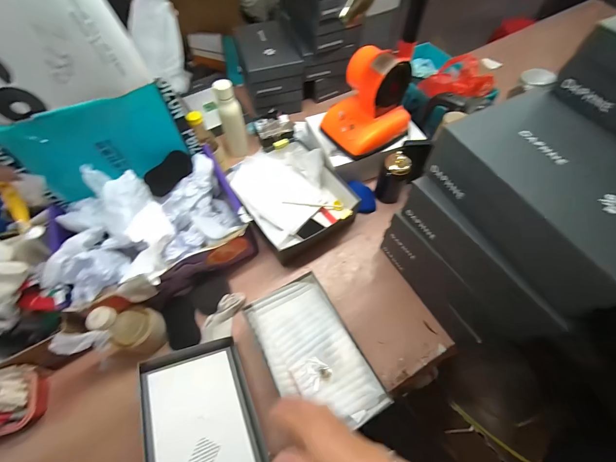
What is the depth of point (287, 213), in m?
0.718
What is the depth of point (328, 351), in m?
0.522
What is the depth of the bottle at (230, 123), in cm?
83.3
